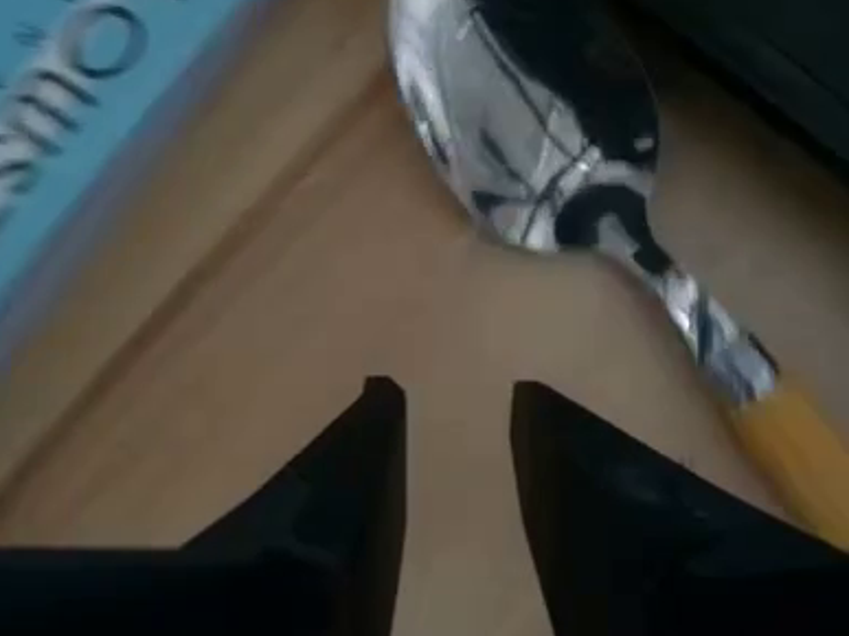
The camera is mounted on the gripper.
Is the spoon at (540, 101) still farther away than 90mm along the line the tool tip is pointing? Yes or no?
no
how much to move the arm left or right and up or down so it lines up with the spoon at (540, 101)
In the wrist camera view, aligning the jaws with the spoon at (540, 101) takes a move of 16mm to the right and 44mm up.
